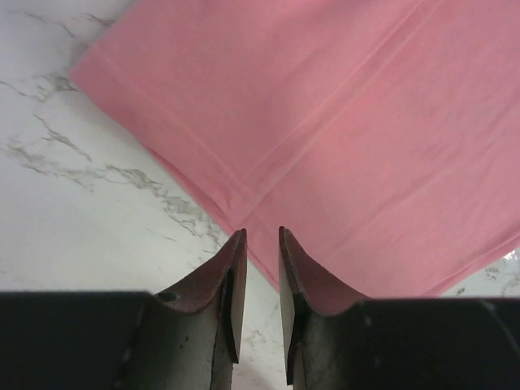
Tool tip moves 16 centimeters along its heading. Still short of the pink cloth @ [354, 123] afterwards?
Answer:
no
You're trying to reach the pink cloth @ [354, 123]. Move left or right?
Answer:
Right for the pink cloth @ [354, 123].
